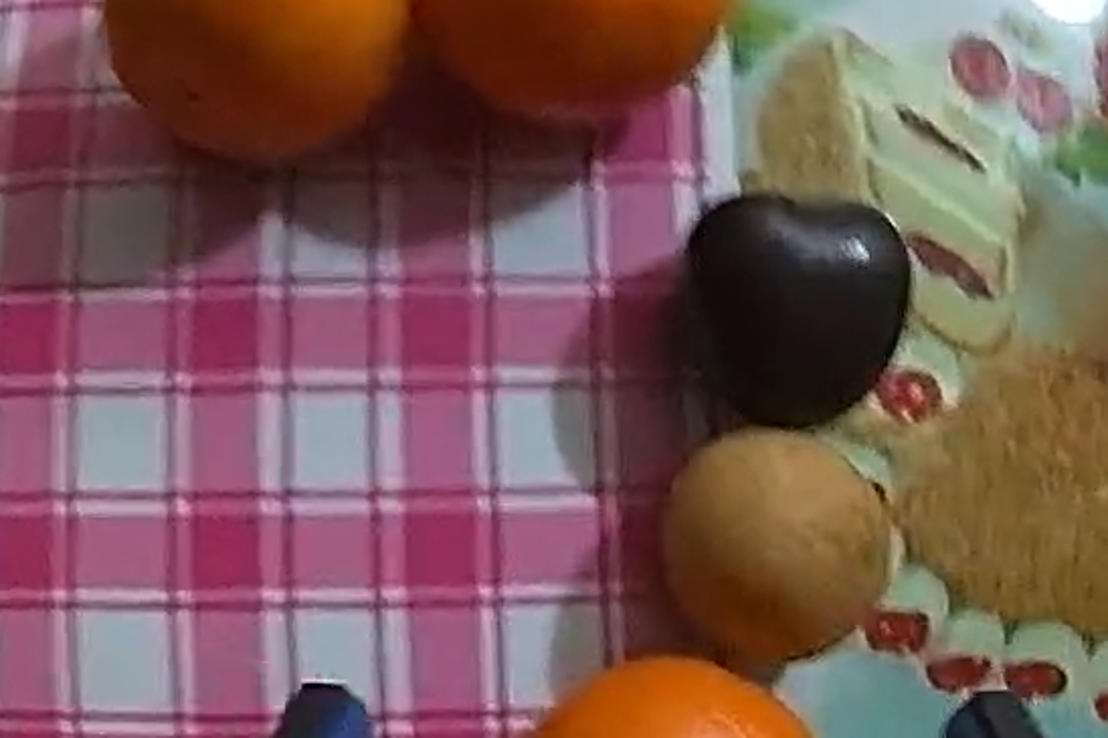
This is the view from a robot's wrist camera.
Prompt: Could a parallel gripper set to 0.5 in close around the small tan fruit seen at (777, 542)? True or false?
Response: False

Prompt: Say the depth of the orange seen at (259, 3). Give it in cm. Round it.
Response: 12 cm

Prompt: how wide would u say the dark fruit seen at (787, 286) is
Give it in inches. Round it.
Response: 1 in

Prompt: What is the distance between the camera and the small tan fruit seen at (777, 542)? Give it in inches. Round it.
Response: 5 in

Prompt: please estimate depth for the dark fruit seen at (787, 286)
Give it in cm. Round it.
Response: 14 cm

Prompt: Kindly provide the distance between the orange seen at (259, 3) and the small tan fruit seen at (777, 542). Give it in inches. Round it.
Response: 3 in

